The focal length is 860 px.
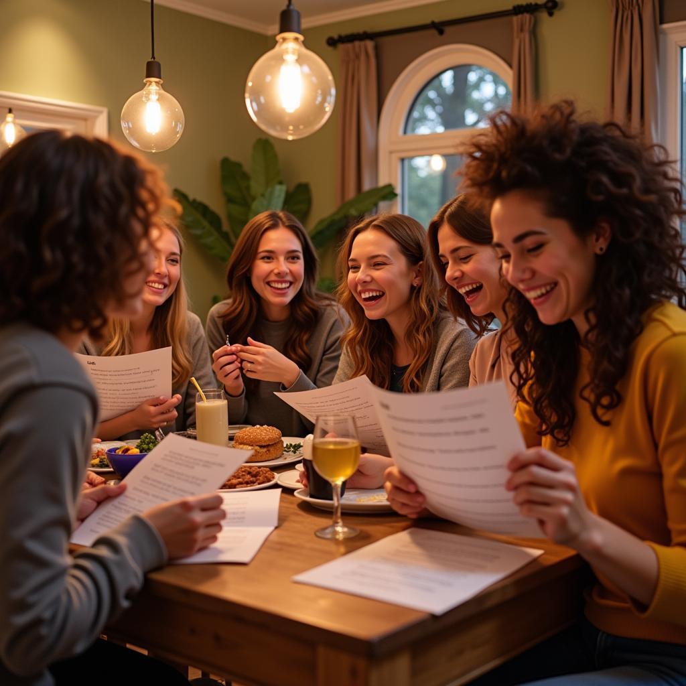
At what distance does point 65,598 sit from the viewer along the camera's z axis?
1132mm

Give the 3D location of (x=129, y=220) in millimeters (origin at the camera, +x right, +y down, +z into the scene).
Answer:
(-310, -179, 1250)

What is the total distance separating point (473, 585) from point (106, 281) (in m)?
0.69

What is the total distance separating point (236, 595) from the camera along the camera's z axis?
1.24 meters

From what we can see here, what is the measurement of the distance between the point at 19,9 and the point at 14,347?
450cm

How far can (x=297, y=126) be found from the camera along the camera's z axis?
2.34m

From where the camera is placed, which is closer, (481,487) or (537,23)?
(481,487)

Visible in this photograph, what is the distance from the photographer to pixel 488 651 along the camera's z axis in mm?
1308

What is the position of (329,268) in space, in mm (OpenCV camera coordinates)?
(-97, -553, 6355)

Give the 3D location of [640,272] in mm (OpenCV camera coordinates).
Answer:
(511, -120, 1474)

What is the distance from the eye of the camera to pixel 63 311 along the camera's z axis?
122 cm

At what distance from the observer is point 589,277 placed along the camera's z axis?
1507 mm

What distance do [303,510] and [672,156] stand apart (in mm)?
3880

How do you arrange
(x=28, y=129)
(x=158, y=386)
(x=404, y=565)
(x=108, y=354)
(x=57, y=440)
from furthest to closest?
1. (x=28, y=129)
2. (x=108, y=354)
3. (x=158, y=386)
4. (x=404, y=565)
5. (x=57, y=440)

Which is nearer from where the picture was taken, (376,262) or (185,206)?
(376,262)

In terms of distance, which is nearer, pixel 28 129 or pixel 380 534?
pixel 380 534

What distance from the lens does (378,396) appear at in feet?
4.54

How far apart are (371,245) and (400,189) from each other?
3.61 m

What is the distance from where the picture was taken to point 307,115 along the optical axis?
2314 mm

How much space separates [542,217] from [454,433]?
439 mm

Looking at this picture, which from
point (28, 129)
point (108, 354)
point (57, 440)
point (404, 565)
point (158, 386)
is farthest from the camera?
point (28, 129)

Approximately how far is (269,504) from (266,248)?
6.19 ft

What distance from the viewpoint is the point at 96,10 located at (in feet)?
17.7
